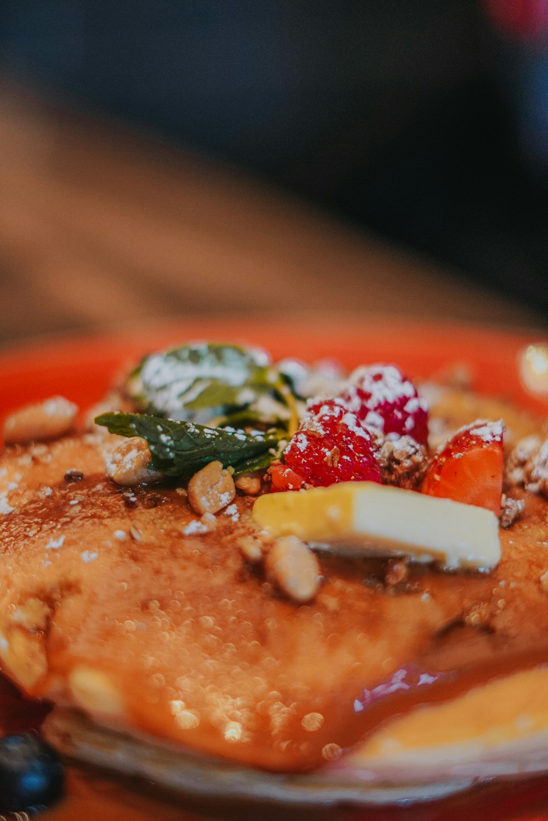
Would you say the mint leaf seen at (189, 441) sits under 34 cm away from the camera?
yep
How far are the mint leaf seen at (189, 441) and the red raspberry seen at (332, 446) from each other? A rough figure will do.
3 cm
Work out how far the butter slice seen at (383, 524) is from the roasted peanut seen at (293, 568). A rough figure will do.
2 cm
